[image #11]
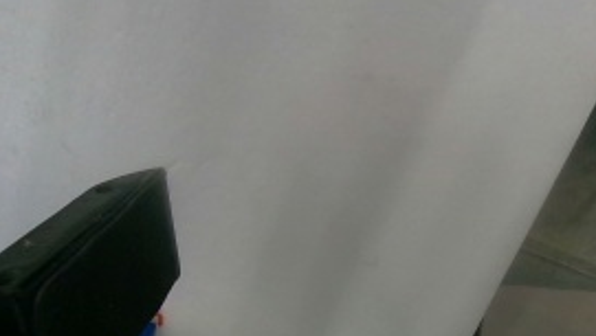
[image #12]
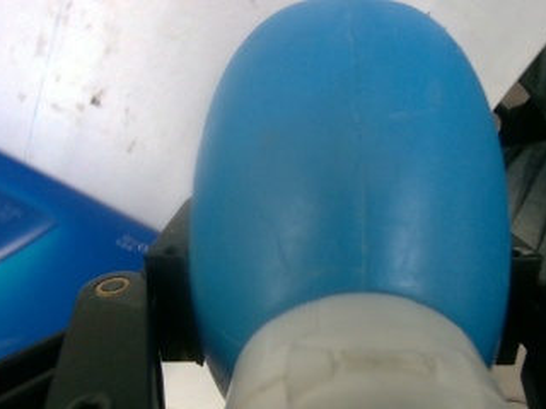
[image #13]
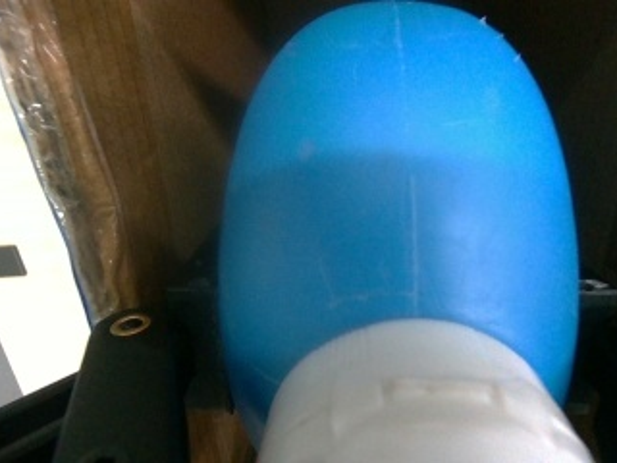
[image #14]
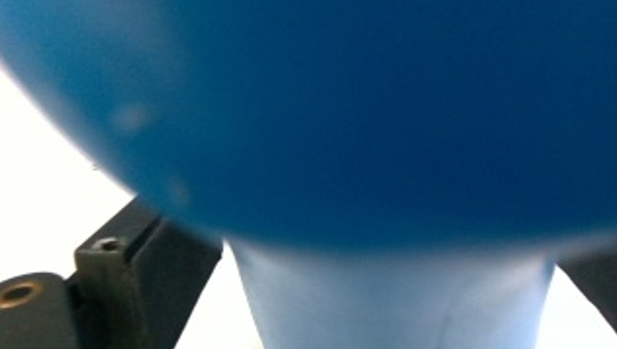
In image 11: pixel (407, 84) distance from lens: 7.1 inches
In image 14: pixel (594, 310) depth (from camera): 5.6 inches
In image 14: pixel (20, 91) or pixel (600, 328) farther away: pixel (20, 91)
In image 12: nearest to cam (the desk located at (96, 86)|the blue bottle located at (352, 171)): the blue bottle
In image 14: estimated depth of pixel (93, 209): 8.2 inches
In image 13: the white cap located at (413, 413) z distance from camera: 1.9 inches
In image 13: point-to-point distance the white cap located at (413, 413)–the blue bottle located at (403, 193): 1.3 inches
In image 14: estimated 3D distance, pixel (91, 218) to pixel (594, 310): 8.3 inches
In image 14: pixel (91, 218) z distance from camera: 8.1 inches
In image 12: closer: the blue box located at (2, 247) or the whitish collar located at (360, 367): the whitish collar
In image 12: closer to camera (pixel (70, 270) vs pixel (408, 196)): pixel (408, 196)
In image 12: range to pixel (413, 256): 2.4 inches
